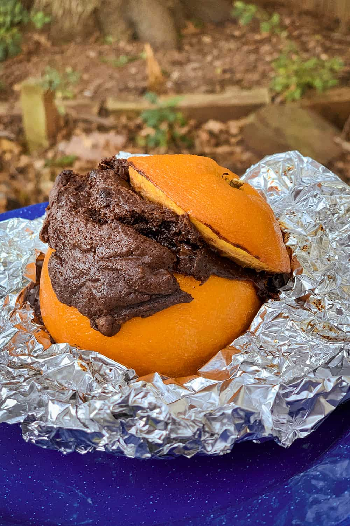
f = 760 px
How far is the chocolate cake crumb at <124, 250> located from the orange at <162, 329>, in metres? 0.032
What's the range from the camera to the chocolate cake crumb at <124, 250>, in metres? 0.269
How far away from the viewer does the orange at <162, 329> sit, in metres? 0.273
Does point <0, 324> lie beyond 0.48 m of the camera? No.
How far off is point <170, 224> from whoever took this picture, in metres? 0.272
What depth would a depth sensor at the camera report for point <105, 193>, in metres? 0.277
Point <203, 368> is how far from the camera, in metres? 0.275
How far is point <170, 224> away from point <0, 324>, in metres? 0.079
